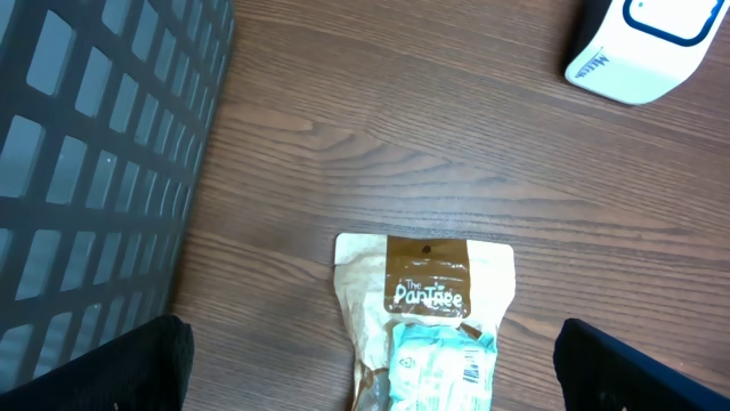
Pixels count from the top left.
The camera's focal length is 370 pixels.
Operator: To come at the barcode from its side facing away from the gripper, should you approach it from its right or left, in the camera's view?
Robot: right
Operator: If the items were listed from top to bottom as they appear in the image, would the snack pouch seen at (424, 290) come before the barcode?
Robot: yes
